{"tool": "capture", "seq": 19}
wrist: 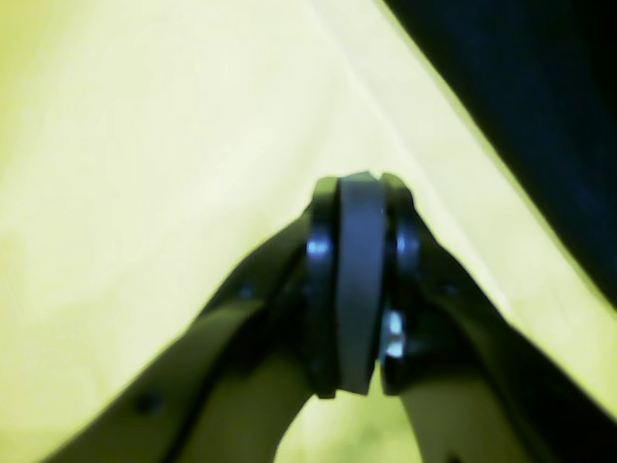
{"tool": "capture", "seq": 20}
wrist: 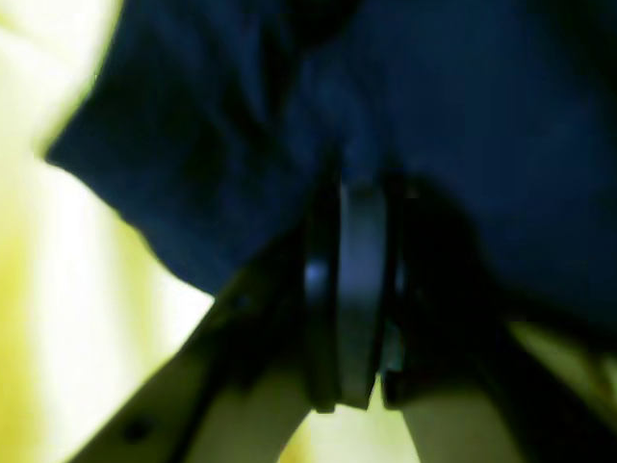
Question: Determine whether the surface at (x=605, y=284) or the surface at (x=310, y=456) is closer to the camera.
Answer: The surface at (x=605, y=284).

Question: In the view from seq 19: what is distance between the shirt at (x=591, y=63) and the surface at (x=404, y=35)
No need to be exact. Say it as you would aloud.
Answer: Ten centimetres.

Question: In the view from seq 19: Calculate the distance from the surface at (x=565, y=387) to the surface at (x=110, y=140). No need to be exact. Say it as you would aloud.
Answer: Fourteen centimetres.

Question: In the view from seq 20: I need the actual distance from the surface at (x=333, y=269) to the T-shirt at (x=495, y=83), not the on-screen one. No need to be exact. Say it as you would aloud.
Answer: Six centimetres.

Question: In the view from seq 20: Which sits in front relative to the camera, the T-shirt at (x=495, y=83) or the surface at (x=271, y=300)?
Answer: The surface at (x=271, y=300).

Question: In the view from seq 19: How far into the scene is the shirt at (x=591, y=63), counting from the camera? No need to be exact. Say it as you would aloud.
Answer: Twenty-four centimetres.

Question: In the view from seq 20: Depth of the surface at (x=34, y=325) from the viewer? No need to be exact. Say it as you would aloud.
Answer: Sixteen centimetres.

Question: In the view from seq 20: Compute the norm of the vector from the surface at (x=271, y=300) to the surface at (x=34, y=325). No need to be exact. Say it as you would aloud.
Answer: Eleven centimetres.

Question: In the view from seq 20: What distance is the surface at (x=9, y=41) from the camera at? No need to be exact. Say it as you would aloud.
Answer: Seventeen centimetres.

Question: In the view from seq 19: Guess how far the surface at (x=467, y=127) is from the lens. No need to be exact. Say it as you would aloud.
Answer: Twenty-one centimetres.

